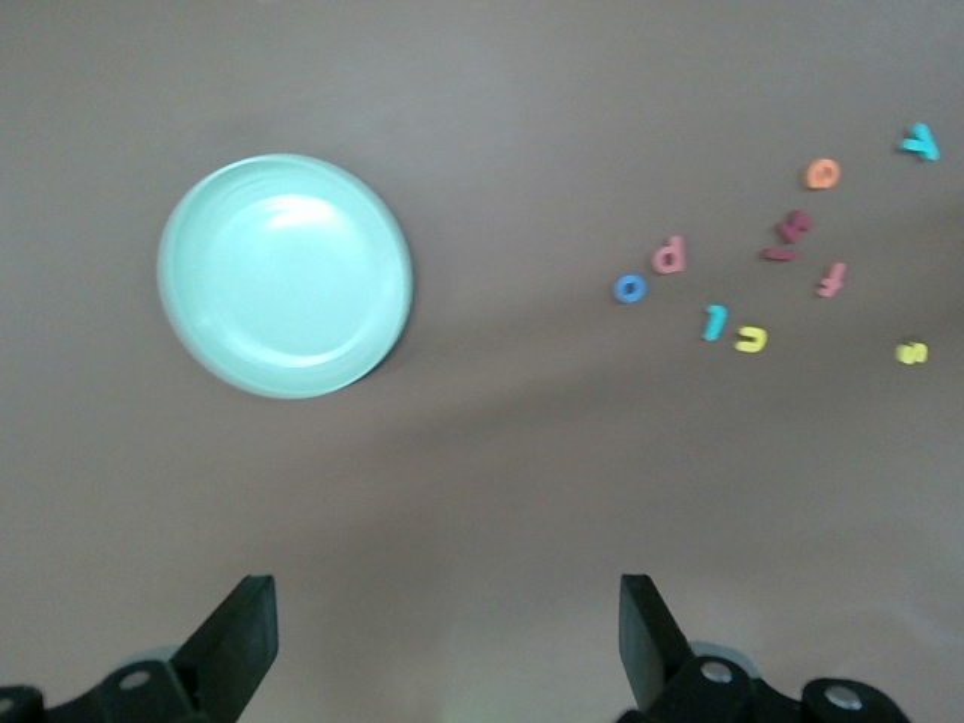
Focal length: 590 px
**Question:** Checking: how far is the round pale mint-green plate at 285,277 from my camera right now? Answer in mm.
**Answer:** Close to 499 mm.

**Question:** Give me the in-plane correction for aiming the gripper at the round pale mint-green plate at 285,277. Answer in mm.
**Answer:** Jog 163 mm left and 110 mm up.

